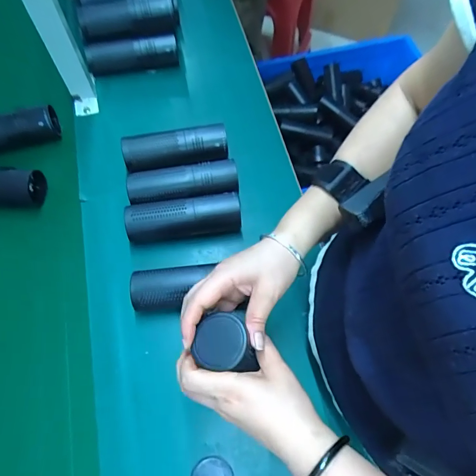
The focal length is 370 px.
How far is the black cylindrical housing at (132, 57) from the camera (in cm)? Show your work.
Opposite edges: (86, 60), (178, 49)
Real span ≈ 17.2 cm
Span in pixels = sqrt((178 - 86)^2 + (60 - 49)^2) = 93 px
Depth = focal length * real span / span in pixels = 370 * 17.2 / 93 = 68.4 cm
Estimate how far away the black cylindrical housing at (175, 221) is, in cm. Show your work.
Opposite edges: (125, 225), (240, 212)
Real span ≈ 17.3 cm
Span in pixels = sqrt((240 - 125)^2 + (225 - 212)^2) = 116 px
Depth = focal length * real span / span in pixels = 370 * 17.3 / 116 = 55.2 cm
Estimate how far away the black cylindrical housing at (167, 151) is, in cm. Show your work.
Opposite edges: (123, 155), (227, 140)
Real span ≈ 17.0 cm
Span in pixels = sqrt((227 - 123)^2 + (155 - 140)^2) = 105 px
Depth = focal length * real span / span in pixels = 370 * 17.0 / 105 = 59.9 cm
